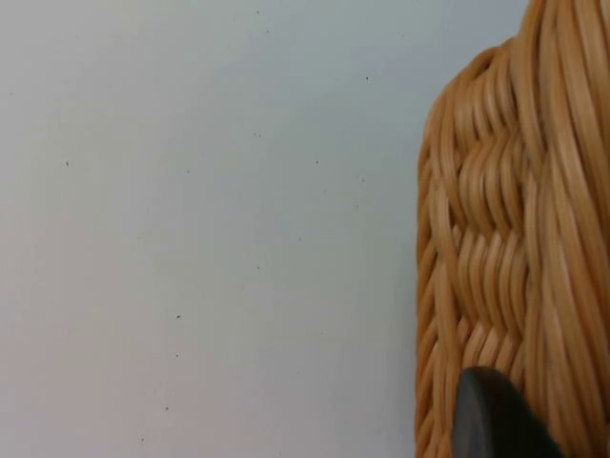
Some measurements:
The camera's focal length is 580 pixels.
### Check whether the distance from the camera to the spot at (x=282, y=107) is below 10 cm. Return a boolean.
False

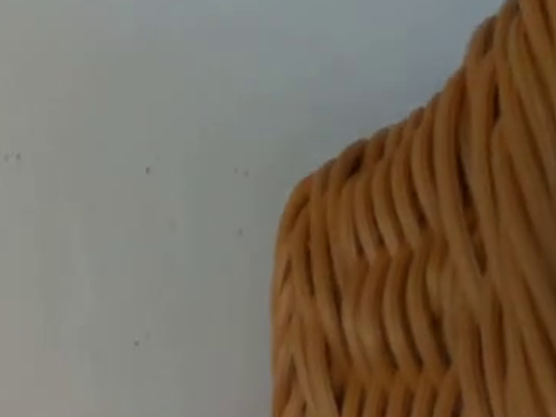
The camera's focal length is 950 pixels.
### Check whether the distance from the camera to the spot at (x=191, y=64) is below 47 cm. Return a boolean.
True

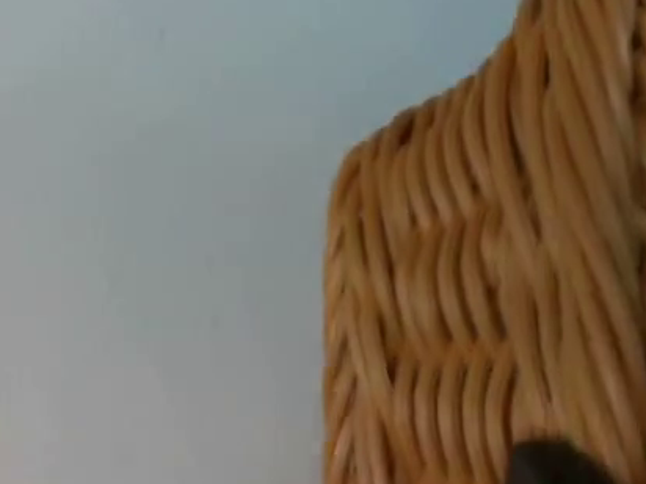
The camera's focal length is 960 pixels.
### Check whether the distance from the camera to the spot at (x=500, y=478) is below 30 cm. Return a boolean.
True

